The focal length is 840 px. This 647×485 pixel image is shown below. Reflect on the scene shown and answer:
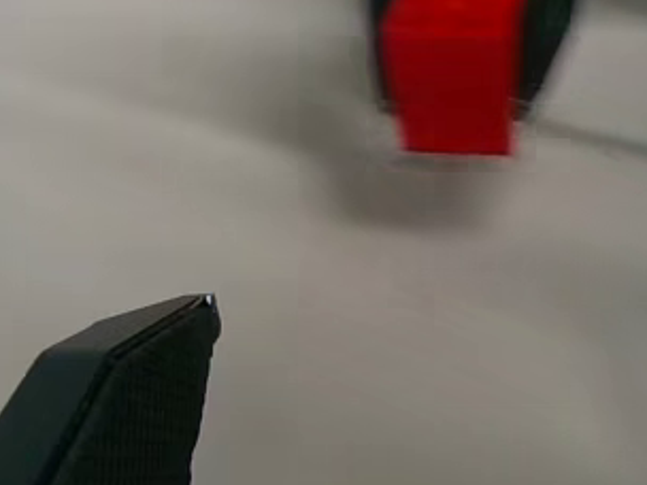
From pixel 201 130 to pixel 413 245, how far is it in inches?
3.57

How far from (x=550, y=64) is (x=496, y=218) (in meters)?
0.047

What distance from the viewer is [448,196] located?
24.4 centimetres

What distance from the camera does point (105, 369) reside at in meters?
0.076

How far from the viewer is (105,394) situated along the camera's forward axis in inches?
2.90

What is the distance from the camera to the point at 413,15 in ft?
0.645

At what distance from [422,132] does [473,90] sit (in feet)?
0.061

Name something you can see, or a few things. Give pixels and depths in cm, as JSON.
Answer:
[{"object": "red cube", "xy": [454, 52], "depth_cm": 19.2}]

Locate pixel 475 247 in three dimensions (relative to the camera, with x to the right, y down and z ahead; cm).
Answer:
(4.2, 0.1, 22.7)

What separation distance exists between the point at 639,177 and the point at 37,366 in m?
0.205

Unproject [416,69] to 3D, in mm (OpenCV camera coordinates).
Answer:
(22, -41, 198)

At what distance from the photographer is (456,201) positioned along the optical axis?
242 millimetres

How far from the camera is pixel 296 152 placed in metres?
0.270

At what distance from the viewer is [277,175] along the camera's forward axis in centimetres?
26.1

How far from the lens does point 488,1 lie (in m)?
0.195
